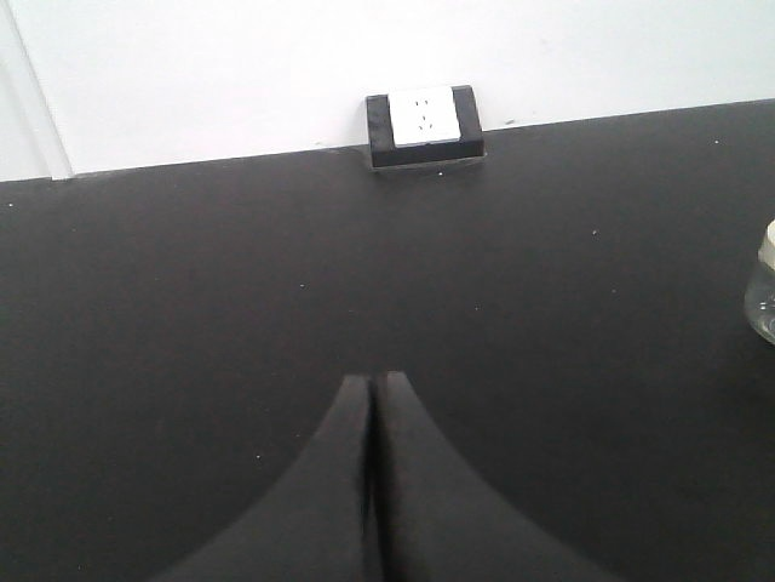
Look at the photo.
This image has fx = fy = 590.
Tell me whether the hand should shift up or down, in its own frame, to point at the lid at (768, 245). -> down
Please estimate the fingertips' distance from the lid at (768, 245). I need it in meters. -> 0.401
